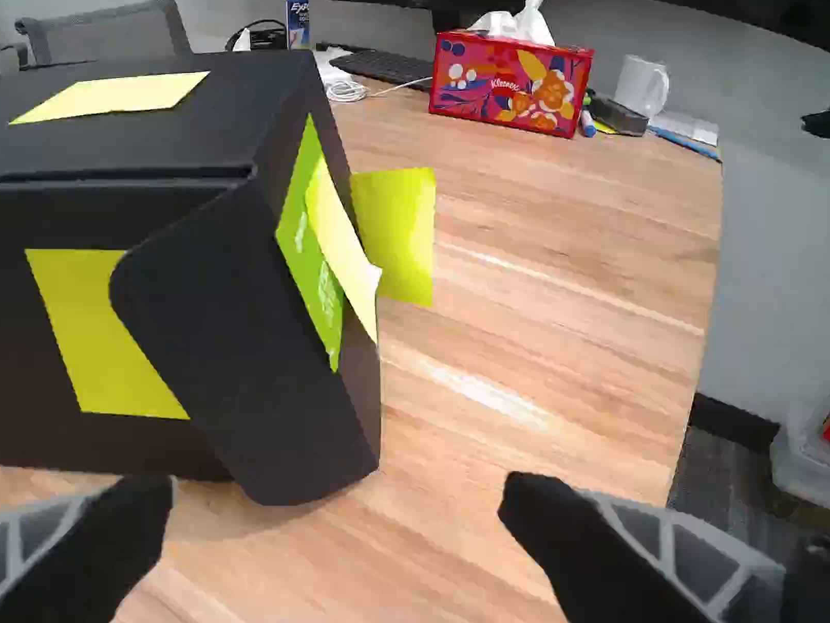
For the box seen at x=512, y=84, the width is 4.6 inches.
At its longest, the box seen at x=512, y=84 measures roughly 8.8 inches.
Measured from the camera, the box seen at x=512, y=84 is 27.5 inches away.
